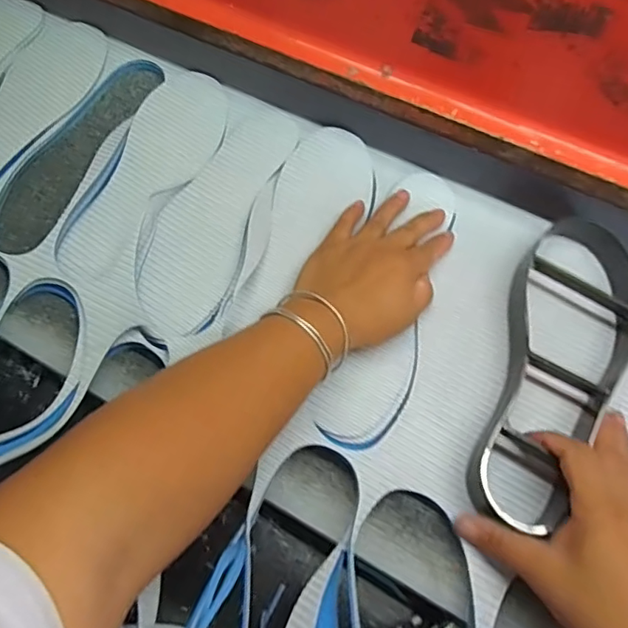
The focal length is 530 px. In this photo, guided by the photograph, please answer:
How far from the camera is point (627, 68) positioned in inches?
14.34

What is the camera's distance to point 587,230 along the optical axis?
0.474 meters

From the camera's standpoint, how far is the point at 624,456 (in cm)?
39.8

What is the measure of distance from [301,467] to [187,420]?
14.4cm

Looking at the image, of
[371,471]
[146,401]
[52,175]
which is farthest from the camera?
[52,175]

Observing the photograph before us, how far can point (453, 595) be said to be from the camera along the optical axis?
382 millimetres

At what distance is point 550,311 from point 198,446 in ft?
1.077

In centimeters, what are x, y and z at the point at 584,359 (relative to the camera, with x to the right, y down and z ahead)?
(21.4, 3.4, 45.1)

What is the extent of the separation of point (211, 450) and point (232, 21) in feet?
1.212

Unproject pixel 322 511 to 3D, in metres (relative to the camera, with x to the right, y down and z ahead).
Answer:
(0.004, 0.139, 0.394)

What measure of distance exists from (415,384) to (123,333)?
0.752 feet

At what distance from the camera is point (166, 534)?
272mm

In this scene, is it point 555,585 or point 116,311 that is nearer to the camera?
point 555,585

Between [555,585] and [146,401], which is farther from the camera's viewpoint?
[555,585]

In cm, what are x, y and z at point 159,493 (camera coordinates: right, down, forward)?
(-7.7, 8.8, 26.3)

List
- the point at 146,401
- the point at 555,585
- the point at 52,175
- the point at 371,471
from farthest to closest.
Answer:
the point at 52,175, the point at 371,471, the point at 555,585, the point at 146,401

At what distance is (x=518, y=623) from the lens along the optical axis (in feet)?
1.265

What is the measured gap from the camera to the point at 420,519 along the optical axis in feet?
1.307

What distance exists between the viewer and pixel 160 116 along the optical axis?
48.3 centimetres

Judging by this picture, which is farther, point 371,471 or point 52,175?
point 52,175

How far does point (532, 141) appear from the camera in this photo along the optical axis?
0.425 metres

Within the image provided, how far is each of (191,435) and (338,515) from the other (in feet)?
0.517

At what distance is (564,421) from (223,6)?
441 millimetres
